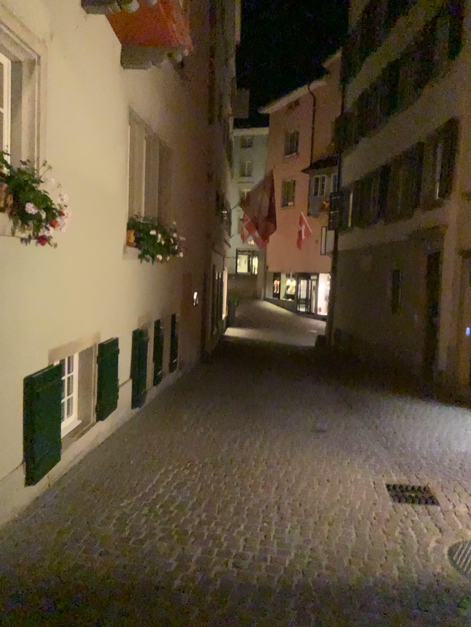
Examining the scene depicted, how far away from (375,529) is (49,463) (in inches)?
102

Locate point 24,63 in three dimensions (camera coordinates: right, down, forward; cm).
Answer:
(-152, -177, 381)

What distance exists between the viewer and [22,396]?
3721 millimetres

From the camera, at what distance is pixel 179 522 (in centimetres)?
374

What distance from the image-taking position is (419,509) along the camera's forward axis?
4.27 meters

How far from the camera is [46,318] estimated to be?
414cm

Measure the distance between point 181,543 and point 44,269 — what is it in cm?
224

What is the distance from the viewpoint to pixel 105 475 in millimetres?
4562

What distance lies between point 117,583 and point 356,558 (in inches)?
59.2

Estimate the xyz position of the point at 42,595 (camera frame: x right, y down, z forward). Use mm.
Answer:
(-1014, 1519, 2762)

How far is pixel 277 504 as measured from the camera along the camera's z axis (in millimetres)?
4172

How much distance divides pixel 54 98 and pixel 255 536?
3544 mm

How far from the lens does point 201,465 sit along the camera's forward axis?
497 cm

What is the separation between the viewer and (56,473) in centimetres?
445

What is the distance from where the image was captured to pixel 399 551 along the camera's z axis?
354 cm

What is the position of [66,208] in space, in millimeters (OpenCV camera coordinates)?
(-1438, -842, 4488)
